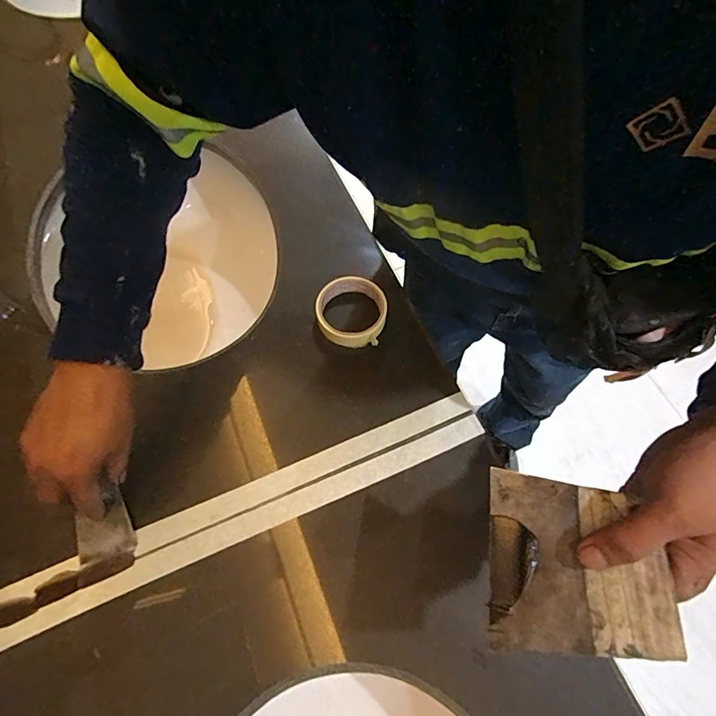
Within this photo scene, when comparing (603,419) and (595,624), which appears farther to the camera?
(603,419)

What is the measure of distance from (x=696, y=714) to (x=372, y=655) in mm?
1242

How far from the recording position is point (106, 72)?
0.988 ft

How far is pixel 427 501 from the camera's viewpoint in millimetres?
438

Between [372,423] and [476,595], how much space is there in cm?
20.1

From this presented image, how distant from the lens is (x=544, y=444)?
136.9 centimetres

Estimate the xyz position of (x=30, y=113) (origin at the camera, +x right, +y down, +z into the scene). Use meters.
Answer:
(-0.851, -0.635, 1.059)

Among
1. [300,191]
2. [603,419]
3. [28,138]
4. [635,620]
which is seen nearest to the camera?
[635,620]

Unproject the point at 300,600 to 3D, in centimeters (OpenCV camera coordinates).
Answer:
(-5.5, 23.4, 39.3)

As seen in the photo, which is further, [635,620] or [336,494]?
[336,494]

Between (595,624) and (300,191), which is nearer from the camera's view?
(595,624)

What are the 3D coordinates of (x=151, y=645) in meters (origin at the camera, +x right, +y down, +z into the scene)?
(-0.192, 0.268, 0.380)

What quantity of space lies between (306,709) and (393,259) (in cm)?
61.1

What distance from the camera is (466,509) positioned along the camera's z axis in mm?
435

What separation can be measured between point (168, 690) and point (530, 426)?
951mm

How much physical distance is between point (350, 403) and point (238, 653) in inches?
10.42

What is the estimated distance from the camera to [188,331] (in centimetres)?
74.3

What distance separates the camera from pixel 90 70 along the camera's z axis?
0.32 meters

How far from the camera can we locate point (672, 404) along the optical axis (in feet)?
4.15

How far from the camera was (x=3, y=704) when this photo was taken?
1.193 feet

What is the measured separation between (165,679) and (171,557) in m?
0.10

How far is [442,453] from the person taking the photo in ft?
1.50

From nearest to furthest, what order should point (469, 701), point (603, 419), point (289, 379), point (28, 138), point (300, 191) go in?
point (469, 701) < point (289, 379) < point (300, 191) < point (28, 138) < point (603, 419)
